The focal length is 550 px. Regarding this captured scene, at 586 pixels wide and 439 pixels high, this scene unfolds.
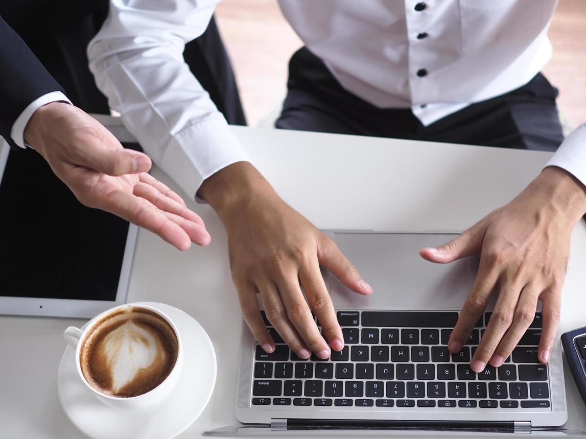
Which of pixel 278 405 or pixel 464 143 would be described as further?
pixel 464 143

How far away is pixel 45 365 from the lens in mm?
751

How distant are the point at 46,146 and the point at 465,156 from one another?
0.63 metres

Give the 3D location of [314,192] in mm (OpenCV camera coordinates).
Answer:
(34, -43, 863)

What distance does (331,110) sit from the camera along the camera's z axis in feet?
4.06

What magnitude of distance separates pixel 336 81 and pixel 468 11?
346 mm

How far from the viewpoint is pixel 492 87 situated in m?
1.12

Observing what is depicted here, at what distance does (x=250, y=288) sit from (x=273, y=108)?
938 mm

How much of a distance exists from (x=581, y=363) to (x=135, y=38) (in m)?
0.83

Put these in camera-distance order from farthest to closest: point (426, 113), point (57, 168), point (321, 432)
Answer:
1. point (426, 113)
2. point (57, 168)
3. point (321, 432)

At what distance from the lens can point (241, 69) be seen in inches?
81.1

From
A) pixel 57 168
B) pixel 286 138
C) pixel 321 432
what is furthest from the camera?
pixel 286 138

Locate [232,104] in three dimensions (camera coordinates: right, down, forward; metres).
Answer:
(-0.15, -0.28, 1.34)

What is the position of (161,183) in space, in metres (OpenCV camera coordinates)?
(-0.20, -0.05, 0.83)

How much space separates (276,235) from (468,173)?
32 centimetres

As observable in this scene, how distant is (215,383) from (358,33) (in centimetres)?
71

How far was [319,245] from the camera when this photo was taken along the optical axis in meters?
0.76

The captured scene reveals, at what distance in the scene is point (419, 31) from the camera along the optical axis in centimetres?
100

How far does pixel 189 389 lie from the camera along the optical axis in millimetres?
699

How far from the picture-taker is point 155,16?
0.94 m

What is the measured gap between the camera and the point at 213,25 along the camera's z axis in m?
1.22

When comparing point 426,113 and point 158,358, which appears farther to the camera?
point 426,113

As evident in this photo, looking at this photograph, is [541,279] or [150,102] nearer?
[541,279]
